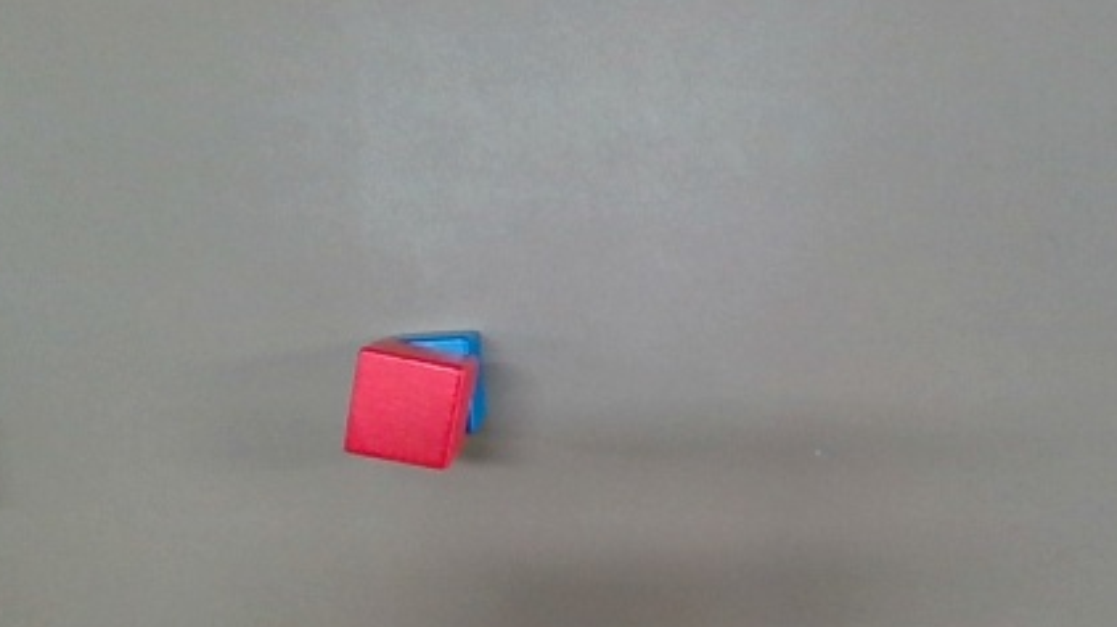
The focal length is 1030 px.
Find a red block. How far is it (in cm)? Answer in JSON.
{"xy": [411, 400], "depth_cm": 46.0}
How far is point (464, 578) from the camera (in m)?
0.58
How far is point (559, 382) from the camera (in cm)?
56.1
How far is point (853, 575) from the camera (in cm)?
57.7
